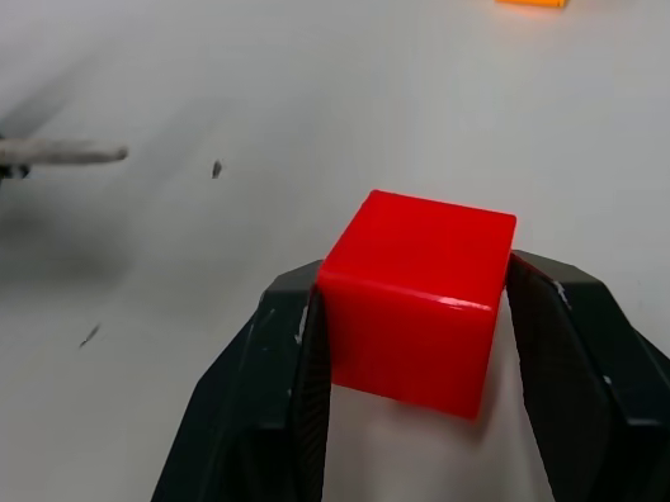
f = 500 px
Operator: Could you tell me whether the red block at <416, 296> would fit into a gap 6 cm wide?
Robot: Yes
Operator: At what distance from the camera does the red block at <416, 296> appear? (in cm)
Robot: 7.8 cm
